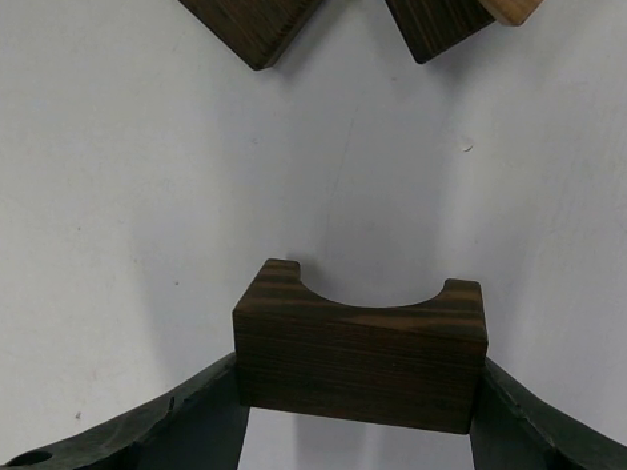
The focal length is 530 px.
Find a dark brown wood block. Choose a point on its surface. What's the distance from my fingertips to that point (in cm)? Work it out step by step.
Where the fingertips would meet: at (358, 364), depth: about 14.9 cm
Dark brown wood block: at (317, 356), depth: about 12.9 cm
Ahead = object depth - fingertip depth = 12.9 - 14.9 = -2.0 cm
Right of the fingertips: about -0.9 cm
Down from the fingertips: about -0.5 cm
Straight-line distance = sqrt(ahead^2 + right^2 + down^2) = sqrt((-2.0)^2 + (-0.9)^2 + (-0.5)^2) = 2.2 cm
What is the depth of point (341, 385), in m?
0.132
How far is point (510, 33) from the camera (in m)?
0.123
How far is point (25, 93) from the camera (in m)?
0.137
